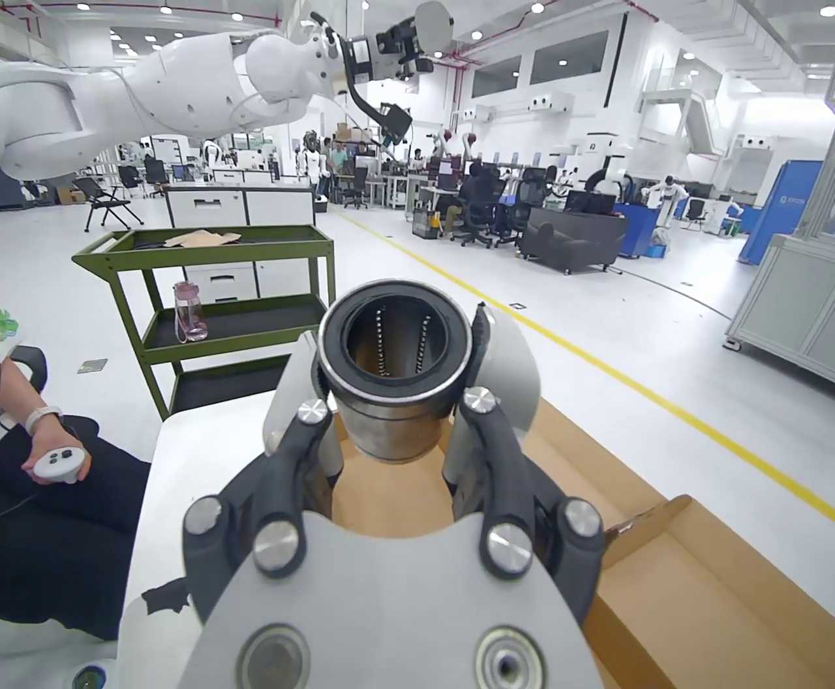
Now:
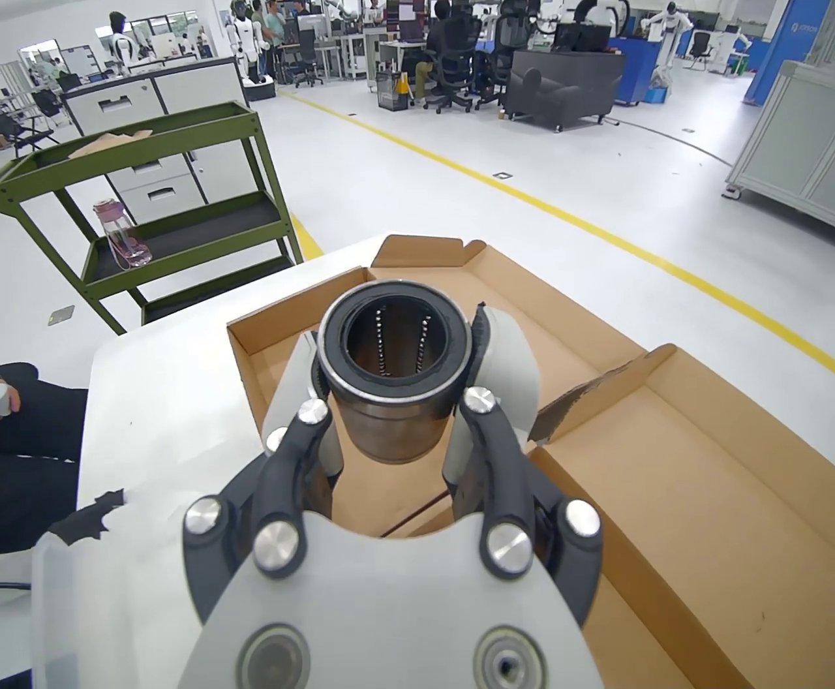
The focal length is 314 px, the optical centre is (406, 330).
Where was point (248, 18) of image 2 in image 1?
[317, 151]
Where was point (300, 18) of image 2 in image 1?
[357, 157]
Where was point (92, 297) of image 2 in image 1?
[146, 362]
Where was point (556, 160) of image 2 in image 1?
[566, 298]
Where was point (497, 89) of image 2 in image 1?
[514, 233]
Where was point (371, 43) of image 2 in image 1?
[412, 185]
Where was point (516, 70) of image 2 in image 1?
[533, 222]
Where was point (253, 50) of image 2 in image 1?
[316, 175]
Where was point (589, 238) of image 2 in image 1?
[598, 372]
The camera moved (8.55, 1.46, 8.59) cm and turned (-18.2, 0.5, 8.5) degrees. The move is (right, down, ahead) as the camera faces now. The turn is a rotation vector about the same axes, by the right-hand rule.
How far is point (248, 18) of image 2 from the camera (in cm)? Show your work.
Same point in image 1: (317, 151)
Lens distortion: too large to triangulate
Depth: about 435.4 cm
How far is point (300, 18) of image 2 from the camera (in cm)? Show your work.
Same point in image 1: (357, 157)
Lens distortion: too large to triangulate
Depth: about 458.3 cm
